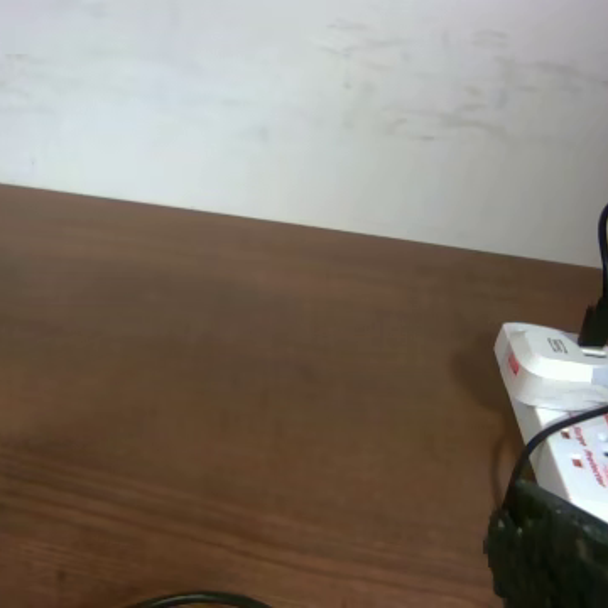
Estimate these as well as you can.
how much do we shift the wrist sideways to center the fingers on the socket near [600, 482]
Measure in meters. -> 0.193 meters right, more or less.
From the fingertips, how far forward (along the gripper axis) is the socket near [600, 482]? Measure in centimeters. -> 15.5 centimeters in the pointing direction.
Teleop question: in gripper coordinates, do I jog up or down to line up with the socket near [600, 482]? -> Shift down.
